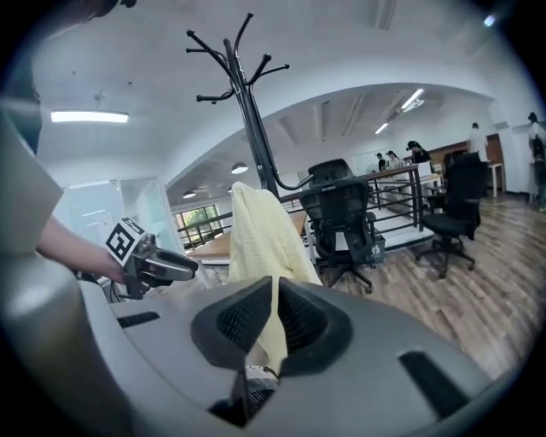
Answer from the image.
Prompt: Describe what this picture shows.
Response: A gripper's jaws hold the end of a pale yellow cloth in a bright office with a black coat stand, office chairs, a wooden floor and people in the background.

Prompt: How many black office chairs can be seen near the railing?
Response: There are two black office chairs.

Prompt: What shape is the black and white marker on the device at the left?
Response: Square

Prompt: Camera distance of the pale yellow garment at column 261, row 235 in metres?
Response: 0.21 metres

